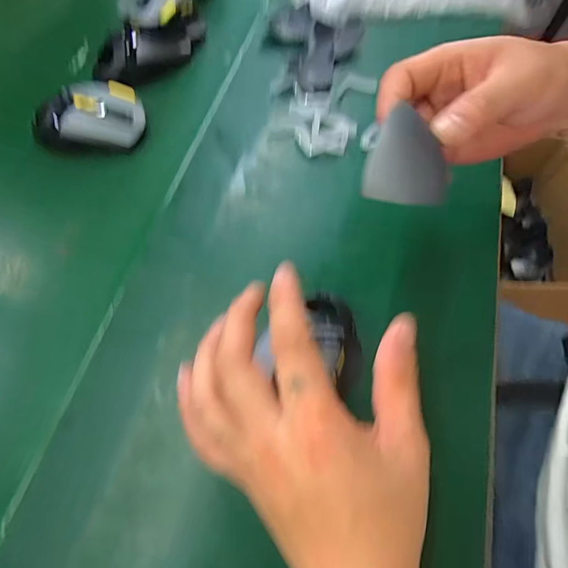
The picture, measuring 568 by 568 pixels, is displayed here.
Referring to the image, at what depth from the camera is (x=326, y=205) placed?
37.3 centimetres

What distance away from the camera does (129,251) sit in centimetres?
86.2

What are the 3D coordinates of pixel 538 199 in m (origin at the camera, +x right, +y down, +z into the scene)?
(0.556, -0.185, 0.841)

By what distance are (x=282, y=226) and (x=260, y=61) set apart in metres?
0.248

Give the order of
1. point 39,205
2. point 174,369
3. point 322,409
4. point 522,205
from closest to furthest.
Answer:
1. point 322,409
2. point 174,369
3. point 39,205
4. point 522,205

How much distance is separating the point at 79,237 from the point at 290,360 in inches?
30.21

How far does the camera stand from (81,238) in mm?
810

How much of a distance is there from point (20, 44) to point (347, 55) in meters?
0.537

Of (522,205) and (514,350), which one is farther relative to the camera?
(522,205)

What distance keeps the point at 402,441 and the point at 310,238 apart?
0.683 ft

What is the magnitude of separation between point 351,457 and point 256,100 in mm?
454

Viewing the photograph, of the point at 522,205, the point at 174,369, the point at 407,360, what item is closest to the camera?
the point at 407,360

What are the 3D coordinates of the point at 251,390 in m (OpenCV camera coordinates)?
(-0.016, 0.054, 0.196)

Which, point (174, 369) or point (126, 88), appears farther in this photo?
point (126, 88)

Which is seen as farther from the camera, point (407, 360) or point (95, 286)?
point (95, 286)

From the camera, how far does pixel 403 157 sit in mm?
220

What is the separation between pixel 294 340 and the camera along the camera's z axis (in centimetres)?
19.3

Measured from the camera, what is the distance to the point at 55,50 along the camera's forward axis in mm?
637

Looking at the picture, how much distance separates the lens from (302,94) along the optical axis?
40.9 centimetres

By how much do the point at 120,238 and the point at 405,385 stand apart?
2.586 ft

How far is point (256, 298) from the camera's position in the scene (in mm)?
228

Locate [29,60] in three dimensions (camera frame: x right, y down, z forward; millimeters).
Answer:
(-420, -370, 636)

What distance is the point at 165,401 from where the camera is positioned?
28.0 cm
